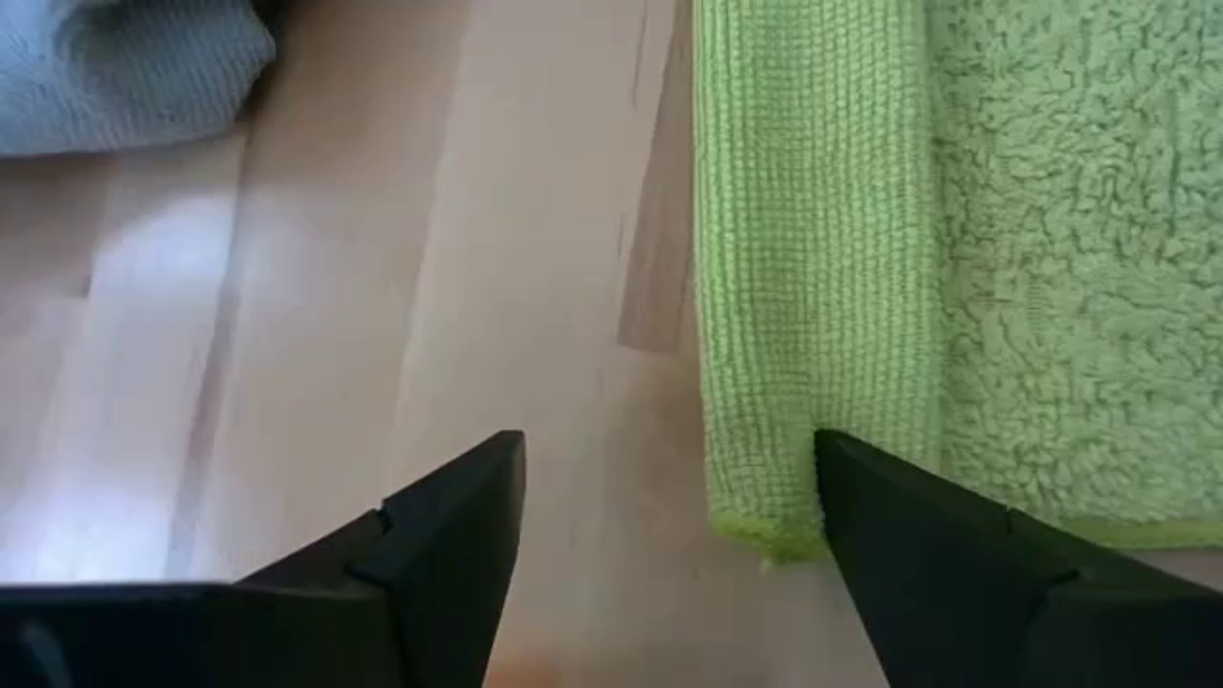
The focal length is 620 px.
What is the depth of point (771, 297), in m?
0.104
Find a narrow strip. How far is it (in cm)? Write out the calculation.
Pixel: (818, 268)
Endpoints: (696, 279), (941, 279)
Size in pixels = 941 - 696 = 245 px
Physical size ≈ 3.9 cm
Distance = focal length × physical size / size in pixels = 620 × 3.9 / 245 = 9.9 cm
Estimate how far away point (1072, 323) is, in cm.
9.7
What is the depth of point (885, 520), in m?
0.084
